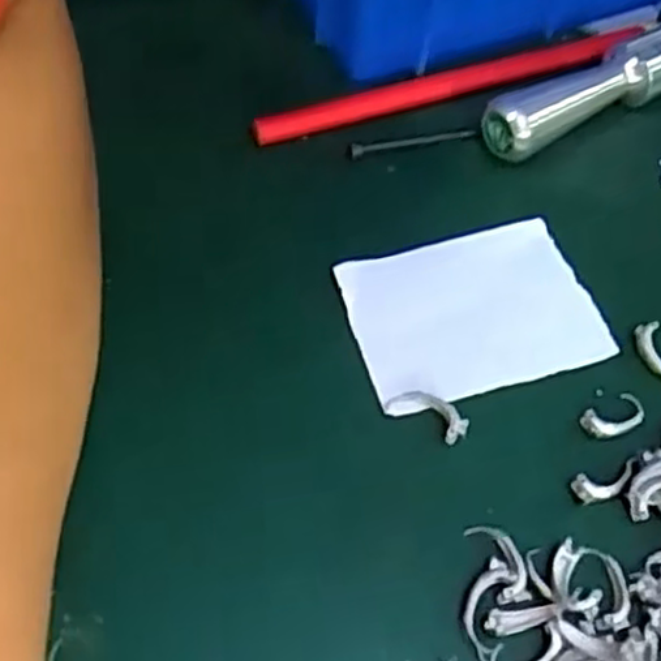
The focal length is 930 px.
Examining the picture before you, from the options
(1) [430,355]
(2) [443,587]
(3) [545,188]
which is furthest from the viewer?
(3) [545,188]

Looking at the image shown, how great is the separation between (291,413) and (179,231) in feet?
0.237

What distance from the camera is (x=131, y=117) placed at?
1.057 ft

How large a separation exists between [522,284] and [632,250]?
0.131 ft

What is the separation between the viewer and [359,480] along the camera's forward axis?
0.265 m

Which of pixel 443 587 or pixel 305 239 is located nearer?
pixel 443 587

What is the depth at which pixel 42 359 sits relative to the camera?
232mm

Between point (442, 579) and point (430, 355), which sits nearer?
point (442, 579)

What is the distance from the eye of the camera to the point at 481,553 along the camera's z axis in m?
0.253

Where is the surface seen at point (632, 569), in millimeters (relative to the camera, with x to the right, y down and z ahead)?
(82, 65, 253)

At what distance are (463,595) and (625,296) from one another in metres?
0.109

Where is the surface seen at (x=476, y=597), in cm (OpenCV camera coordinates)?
(3.8, 7.0, 24.6)

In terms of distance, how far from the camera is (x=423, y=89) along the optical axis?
12.93 inches

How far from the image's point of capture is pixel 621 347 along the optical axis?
0.288 m

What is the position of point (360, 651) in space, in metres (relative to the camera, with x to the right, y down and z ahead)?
(0.008, 0.081, 0.240)

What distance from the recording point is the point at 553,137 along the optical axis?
31.4cm

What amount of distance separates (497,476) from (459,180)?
0.336 ft

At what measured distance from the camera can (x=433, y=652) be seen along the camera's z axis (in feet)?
0.791

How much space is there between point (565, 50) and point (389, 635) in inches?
8.45

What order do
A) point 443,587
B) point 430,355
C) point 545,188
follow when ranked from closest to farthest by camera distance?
point 443,587 < point 430,355 < point 545,188

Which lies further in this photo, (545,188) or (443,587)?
(545,188)

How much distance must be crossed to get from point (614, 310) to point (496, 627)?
10.7 centimetres

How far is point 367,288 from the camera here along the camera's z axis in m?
0.290
